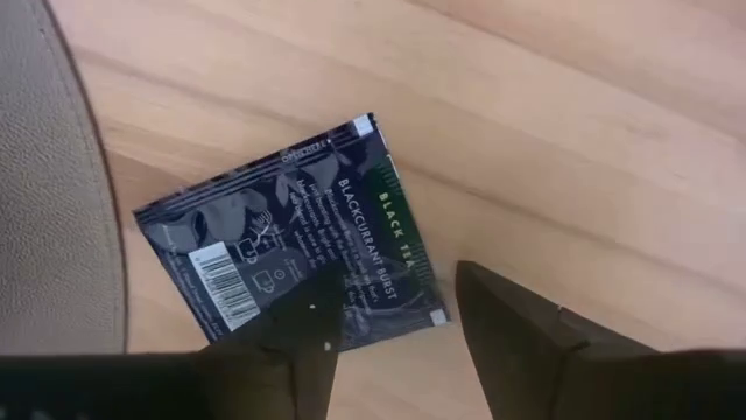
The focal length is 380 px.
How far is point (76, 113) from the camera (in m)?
0.109
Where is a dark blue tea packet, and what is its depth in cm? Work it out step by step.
Pixel: (291, 252)
Edge pixels: (190, 307), (411, 215)
Apparent span = √((411 − 190)² + (307 − 215)²) = 239 px
True span ≈ 7.6 cm
Distance = focal length × true span / apparent span = 380 × 7.6 / 239 = 12.1 cm
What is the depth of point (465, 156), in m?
0.103
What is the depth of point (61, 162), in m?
0.114
